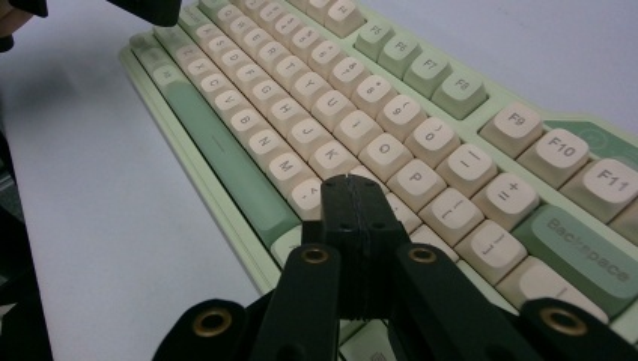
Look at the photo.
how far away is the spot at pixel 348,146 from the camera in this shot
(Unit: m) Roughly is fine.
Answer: Estimated at 0.15 m.
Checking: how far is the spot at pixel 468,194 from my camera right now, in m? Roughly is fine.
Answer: Its depth is about 0.13 m.
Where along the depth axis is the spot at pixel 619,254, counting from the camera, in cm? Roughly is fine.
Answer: Close to 10 cm.
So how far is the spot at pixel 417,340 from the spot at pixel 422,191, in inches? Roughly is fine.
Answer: Estimated: 3 in.
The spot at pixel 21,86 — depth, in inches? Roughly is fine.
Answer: Maybe 10 in.
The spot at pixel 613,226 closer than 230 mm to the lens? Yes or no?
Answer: yes
